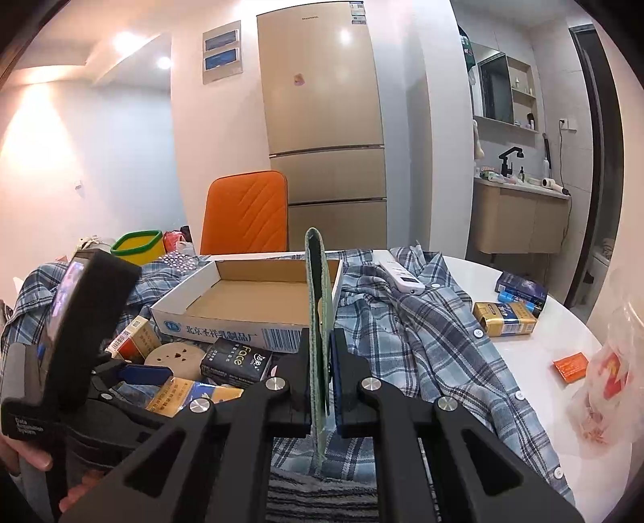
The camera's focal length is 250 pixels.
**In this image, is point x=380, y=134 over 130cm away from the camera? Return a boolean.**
False

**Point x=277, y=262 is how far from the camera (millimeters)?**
416mm.

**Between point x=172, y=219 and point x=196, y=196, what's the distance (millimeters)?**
1792mm.

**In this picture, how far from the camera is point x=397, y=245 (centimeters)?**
172cm.

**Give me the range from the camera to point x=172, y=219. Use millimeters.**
3011mm.

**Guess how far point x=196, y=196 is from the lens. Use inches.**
65in.

